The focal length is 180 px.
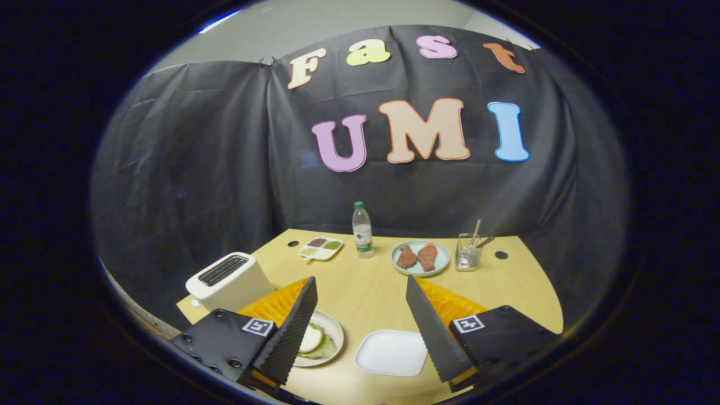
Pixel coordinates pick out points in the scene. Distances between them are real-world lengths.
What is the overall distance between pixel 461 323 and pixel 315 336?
0.364 m

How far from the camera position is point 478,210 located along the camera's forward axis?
0.661m

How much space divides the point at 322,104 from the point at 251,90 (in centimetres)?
59.3

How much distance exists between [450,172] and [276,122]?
3.207ft

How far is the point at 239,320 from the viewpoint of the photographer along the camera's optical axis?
0.196 ft

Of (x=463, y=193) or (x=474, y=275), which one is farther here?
(x=463, y=193)

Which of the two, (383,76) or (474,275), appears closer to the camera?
(474,275)

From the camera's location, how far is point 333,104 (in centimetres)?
71.2

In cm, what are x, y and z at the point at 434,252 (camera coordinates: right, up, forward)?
(24.0, -17.2, 59.5)

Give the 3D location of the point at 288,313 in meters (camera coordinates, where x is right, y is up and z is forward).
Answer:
(-0.043, -0.067, 0.082)

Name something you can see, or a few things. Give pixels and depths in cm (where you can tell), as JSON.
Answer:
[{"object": "pale blue plate", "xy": [417, 271], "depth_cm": 53.6}, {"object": "white tray", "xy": [390, 352]}, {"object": "clear glass holder", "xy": [468, 252]}, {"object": "leafy greens", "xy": [326, 350]}, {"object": "upright water bottle", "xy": [363, 230]}, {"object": "table", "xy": [371, 292], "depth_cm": 46.4}]

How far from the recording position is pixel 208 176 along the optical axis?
2.216 ft

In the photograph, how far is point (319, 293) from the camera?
46.9 cm

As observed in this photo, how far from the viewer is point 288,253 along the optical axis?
0.701 m

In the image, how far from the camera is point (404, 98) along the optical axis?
0.591 m

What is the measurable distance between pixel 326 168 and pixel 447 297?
0.857 metres

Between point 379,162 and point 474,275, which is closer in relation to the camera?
point 474,275

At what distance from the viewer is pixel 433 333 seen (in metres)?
0.070
